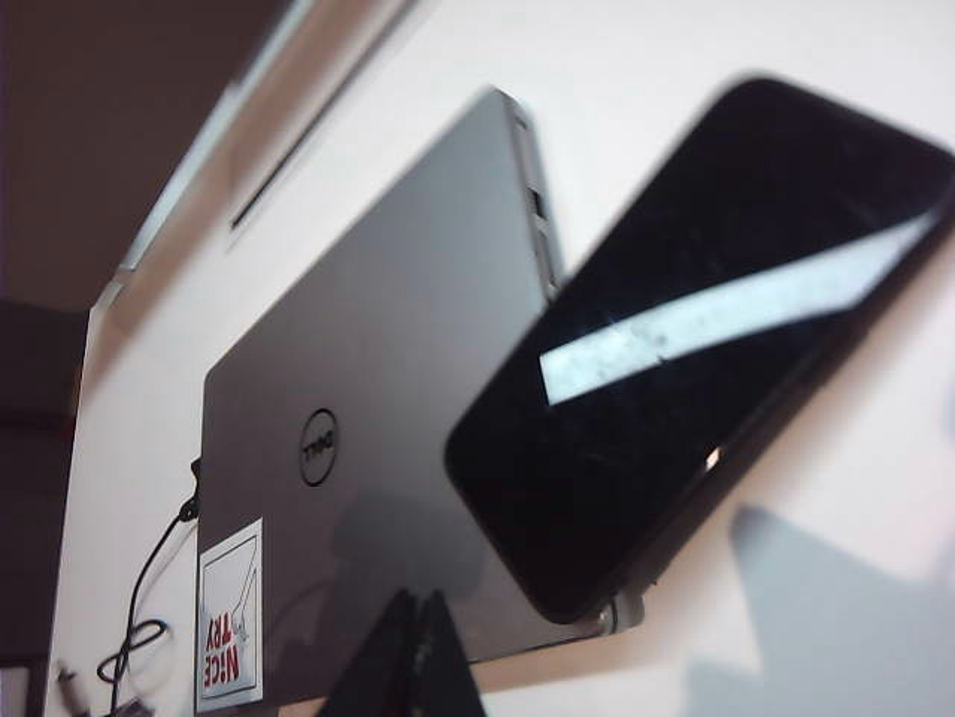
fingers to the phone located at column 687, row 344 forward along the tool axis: 11 cm.
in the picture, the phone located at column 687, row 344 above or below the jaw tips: Above.
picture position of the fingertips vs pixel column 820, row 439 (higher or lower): Lower.
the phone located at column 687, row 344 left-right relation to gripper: Right.
